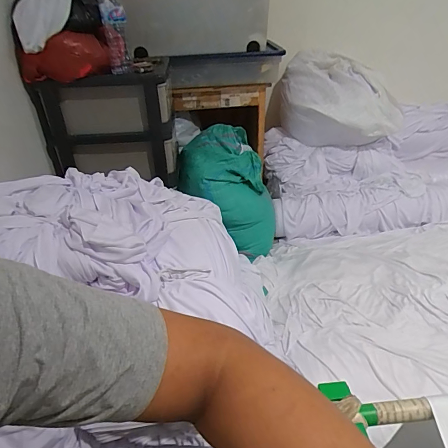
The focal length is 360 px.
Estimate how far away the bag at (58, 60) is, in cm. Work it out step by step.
Edges: (21, 73), (106, 45)
True size ≈ 32.2 cm
Size in pixels = √((106 − 21)² + (73 − 45)²) = 89 px
Distance from the camera = focal length × true size / size in pixels = 360 × 32.2 / 89 = 130.2 cm
